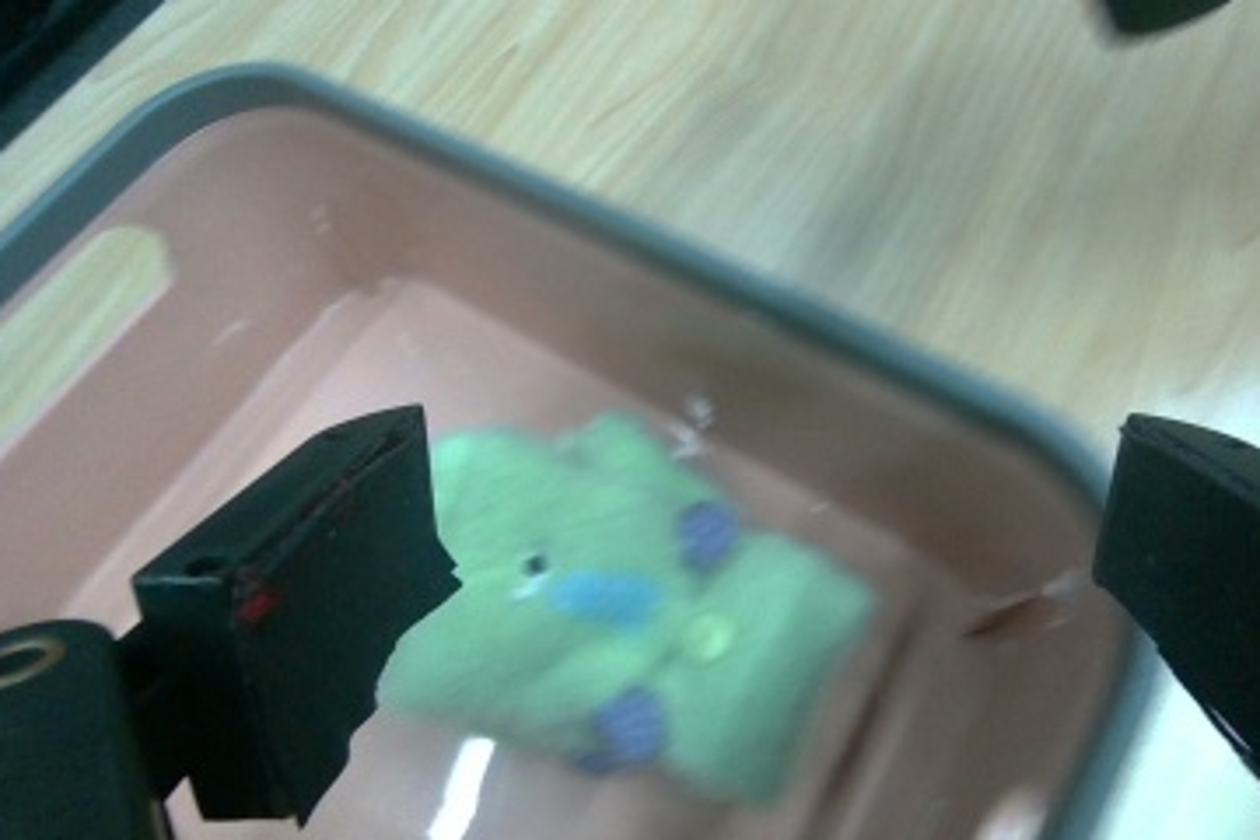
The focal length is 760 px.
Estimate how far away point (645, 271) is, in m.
0.17
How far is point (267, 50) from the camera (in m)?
0.35
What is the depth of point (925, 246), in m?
0.25
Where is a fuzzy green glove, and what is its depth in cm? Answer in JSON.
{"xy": [649, 628], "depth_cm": 17.3}
